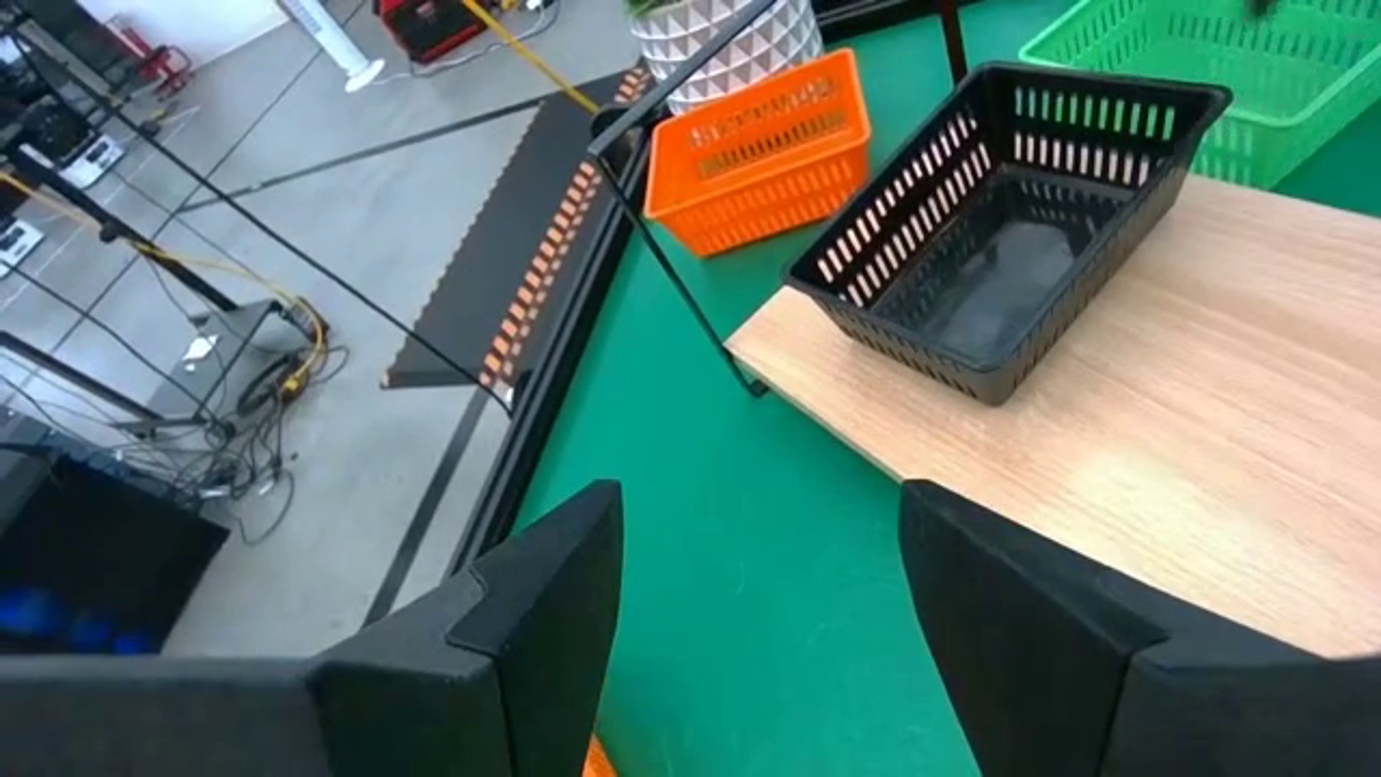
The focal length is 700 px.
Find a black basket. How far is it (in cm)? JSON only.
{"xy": [965, 255], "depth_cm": 35.4}
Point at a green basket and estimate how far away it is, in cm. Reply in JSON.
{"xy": [1297, 61], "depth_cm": 39.0}
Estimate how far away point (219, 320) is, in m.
2.98
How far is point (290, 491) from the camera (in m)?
2.31
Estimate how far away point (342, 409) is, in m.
2.45
